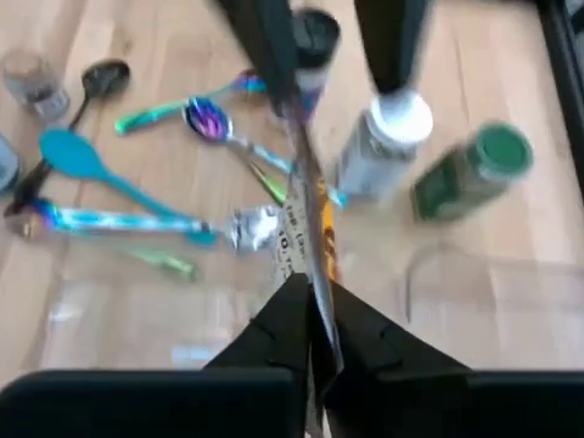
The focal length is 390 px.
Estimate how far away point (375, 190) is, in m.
0.354
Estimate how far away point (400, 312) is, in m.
0.344
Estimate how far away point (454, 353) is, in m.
0.337
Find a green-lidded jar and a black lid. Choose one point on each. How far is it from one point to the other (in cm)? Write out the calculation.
Green-lidded jar: at (481, 166), depth: about 28.2 cm
Black lid: at (316, 26), depth: about 29.6 cm
Gap in the image plane: about 15.9 cm
Depth gap = 29.6 - 28.2 = 1.4 cm
Total distance = sqrt(gap in the image plane^2 + depth gap^2) = sqrt(15.9^2 + 1.4^2) = 16.0 cm
